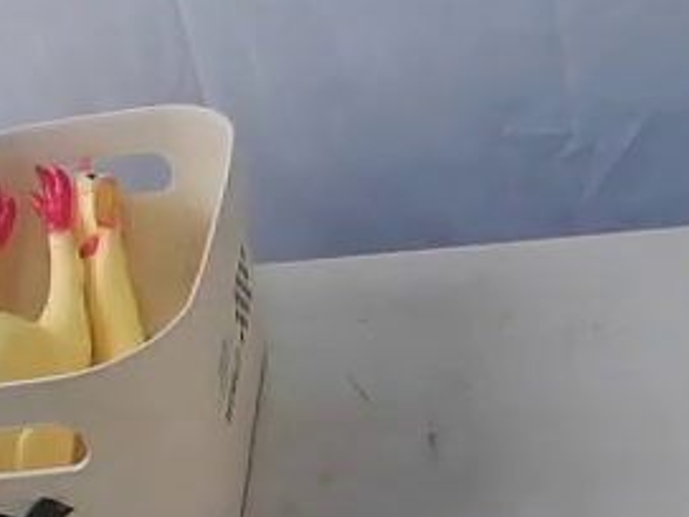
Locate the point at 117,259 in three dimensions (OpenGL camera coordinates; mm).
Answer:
(-120, -1, -656)

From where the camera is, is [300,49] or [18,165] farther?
[300,49]

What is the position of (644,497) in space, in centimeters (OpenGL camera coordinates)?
(13.2, -10.6, -57.4)

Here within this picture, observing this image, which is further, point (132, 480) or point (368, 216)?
point (368, 216)

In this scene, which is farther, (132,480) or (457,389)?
(457,389)

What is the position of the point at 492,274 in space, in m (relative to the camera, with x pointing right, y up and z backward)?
(0.085, -0.010, -0.742)

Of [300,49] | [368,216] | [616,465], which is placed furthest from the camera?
[368,216]

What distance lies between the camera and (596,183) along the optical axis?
88.9cm

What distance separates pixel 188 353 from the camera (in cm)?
51.6

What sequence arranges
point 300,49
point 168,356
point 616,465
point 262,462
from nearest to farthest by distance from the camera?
point 168,356
point 616,465
point 262,462
point 300,49

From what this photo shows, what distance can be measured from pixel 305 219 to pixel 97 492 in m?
0.455

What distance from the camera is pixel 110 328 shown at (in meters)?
0.629

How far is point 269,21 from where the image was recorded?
2.803 ft

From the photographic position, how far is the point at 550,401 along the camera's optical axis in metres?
0.639

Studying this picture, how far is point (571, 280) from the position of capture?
0.726 metres

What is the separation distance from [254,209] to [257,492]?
37.0cm

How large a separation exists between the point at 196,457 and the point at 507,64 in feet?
1.352

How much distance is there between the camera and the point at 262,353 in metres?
0.698

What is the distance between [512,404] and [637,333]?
0.266ft

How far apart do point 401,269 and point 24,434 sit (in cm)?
28.7

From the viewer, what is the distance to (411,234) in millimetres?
938

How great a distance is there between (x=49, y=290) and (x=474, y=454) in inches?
9.14

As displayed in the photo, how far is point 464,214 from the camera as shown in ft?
3.018
